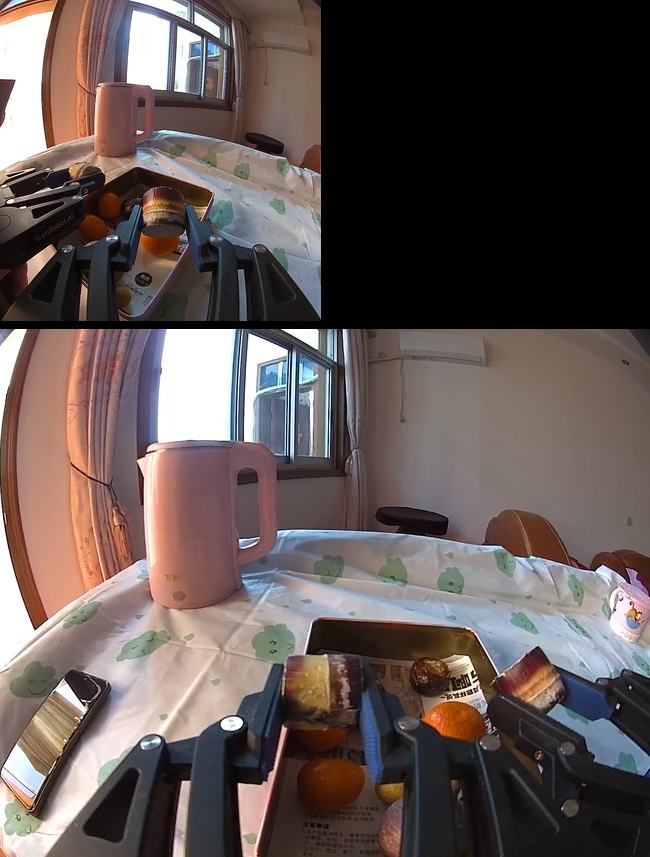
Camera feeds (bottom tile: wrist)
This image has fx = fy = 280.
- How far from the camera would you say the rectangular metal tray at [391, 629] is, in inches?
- roughly 9.2 in
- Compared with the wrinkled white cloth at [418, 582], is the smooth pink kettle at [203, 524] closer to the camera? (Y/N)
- Y
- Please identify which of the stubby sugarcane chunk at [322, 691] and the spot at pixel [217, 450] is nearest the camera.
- the stubby sugarcane chunk at [322, 691]
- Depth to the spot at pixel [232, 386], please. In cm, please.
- roughly 108.4 cm
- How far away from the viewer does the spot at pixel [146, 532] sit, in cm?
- roughly 29.5 cm
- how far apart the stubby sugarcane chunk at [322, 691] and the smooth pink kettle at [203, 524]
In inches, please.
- roughly 11.1 in
